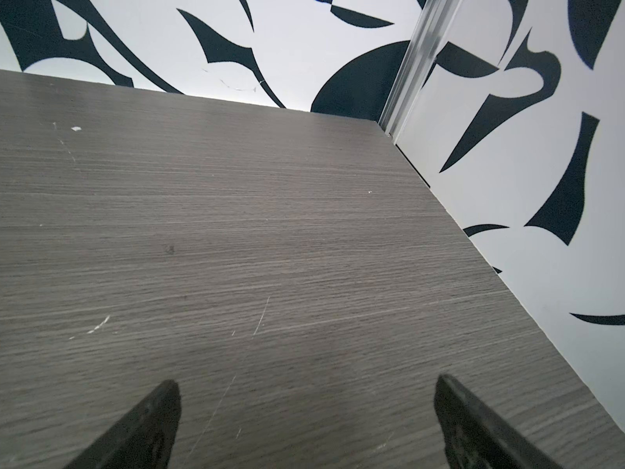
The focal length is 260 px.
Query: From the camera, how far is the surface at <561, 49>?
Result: 26.9 cm
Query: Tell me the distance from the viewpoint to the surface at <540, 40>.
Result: 28.4 cm
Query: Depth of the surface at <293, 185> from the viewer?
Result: 28.4 cm
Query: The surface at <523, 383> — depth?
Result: 19.2 cm
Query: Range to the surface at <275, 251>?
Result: 21.8 cm
